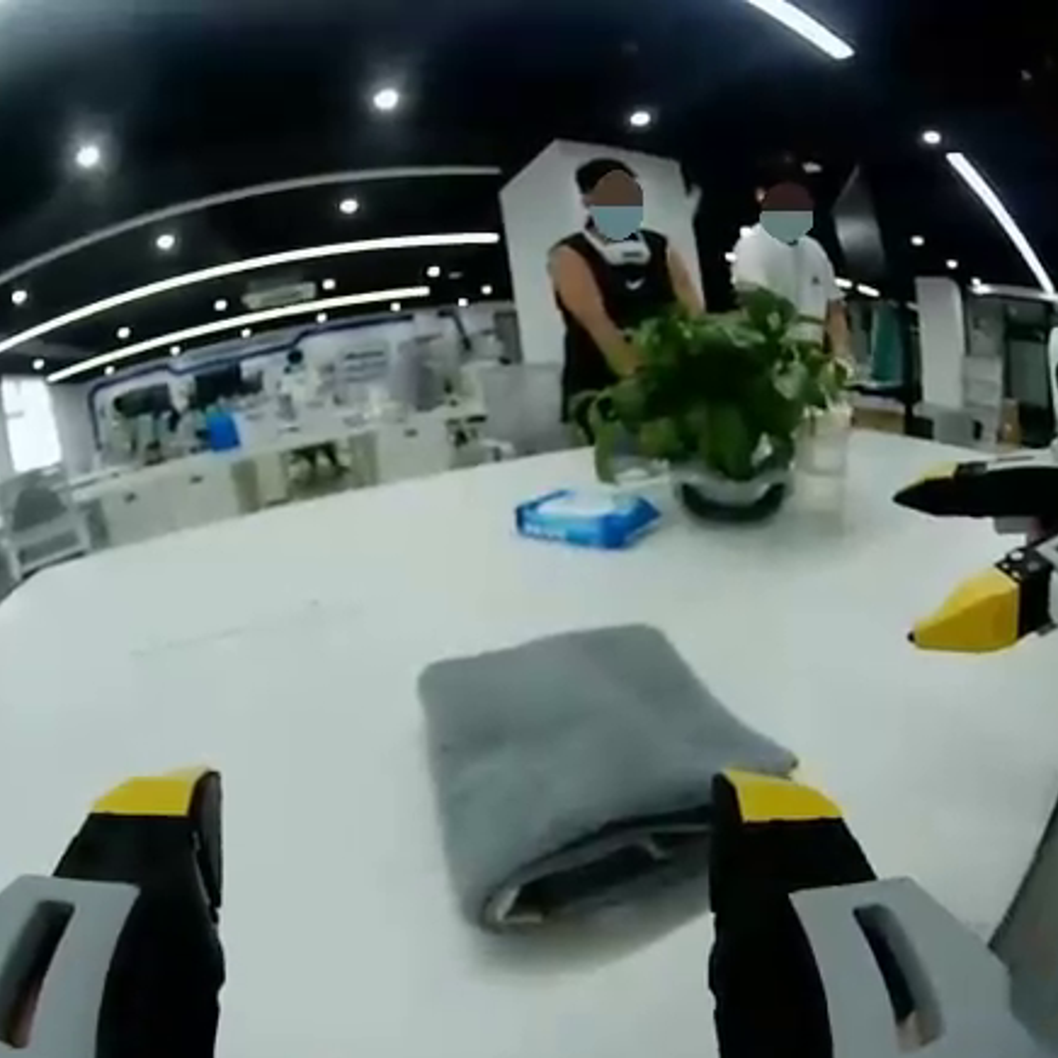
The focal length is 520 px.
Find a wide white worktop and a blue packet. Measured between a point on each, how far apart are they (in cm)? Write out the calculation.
Wide white worktop: at (270, 632), depth ≈ 50.2 cm
Blue packet: at (586, 515), depth ≈ 62.2 cm
Gap in the image plane ≈ 37.3 cm
Depth gap = 62.2 - 50.2 = 12.0 cm
Straight-line distance = √(gap in the image plane² + depth gap²) = √(37.3² + 12.0²) = 39.2 cm
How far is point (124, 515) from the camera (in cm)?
230.4
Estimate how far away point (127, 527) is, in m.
2.318
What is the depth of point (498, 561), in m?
0.609
